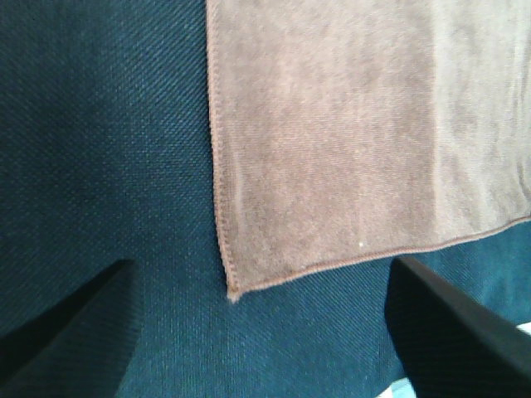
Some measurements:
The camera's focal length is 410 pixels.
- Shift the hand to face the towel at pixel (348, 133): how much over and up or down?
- right 0.049 m and up 0.016 m
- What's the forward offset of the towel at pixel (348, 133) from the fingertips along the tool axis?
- 0.119 m
